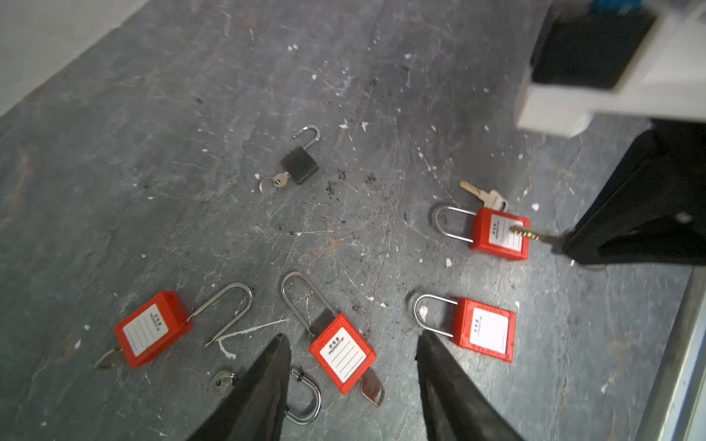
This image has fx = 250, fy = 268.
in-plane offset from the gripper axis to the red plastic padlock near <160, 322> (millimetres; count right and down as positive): (-164, 90)
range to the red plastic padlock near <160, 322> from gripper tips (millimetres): 208
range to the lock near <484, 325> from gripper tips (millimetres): 170
